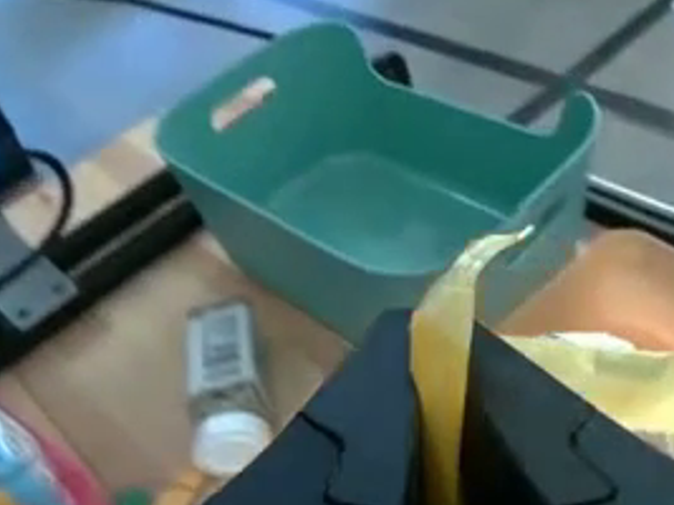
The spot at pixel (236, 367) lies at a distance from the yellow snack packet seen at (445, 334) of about 41.8 cm.
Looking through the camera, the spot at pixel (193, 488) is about 48.5 cm away.
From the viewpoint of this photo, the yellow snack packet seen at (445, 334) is 8.8 cm away.
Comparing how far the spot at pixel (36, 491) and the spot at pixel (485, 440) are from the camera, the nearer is the spot at pixel (485, 440).
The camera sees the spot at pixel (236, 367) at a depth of 49.6 cm.
